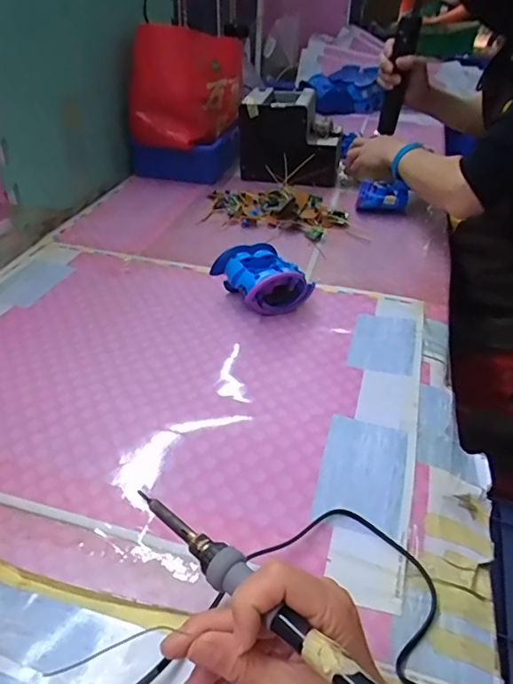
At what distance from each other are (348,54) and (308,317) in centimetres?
137.4

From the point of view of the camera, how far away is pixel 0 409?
0.490 metres

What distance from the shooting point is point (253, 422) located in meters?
0.466

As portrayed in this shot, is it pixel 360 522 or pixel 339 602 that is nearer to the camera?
pixel 339 602

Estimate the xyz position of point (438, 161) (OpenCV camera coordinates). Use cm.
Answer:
(24.5, -24.4, 69.8)

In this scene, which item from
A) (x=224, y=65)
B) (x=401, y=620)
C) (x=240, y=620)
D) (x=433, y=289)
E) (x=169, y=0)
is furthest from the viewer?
(x=169, y=0)

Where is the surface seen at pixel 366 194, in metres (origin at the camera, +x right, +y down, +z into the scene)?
(0.183, -0.243, 0.855)

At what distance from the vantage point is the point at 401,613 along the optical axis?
1.194 ft

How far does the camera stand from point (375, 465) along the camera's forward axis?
43.5 cm

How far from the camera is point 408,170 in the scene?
76.5cm

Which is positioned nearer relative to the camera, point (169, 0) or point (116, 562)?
point (116, 562)

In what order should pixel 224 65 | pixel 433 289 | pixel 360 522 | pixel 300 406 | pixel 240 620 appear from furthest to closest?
1. pixel 224 65
2. pixel 433 289
3. pixel 300 406
4. pixel 360 522
5. pixel 240 620

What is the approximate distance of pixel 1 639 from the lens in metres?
0.343

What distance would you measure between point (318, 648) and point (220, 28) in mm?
1388

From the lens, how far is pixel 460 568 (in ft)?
1.293

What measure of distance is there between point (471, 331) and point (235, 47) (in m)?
0.661

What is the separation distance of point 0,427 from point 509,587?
0.698m

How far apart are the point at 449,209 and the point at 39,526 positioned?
2.036 ft

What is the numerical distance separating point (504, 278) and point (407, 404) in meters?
0.598

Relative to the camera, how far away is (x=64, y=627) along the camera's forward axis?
349 millimetres

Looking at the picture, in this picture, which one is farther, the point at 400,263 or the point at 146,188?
the point at 146,188

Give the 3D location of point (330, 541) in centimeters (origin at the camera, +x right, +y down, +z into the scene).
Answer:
(5.8, 15.6, 40.4)

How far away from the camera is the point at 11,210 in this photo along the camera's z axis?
724 millimetres
